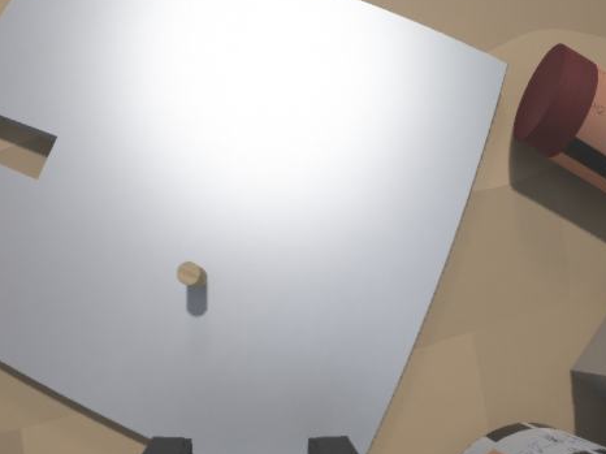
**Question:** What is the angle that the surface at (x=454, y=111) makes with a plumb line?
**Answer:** ~90 deg

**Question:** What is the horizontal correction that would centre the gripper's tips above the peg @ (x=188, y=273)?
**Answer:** ~2 inches

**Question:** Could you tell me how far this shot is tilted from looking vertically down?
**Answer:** ~10 deg

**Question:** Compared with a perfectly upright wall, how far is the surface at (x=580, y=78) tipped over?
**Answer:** ~90 deg

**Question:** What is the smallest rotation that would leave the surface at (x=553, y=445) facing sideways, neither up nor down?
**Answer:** ~0 deg

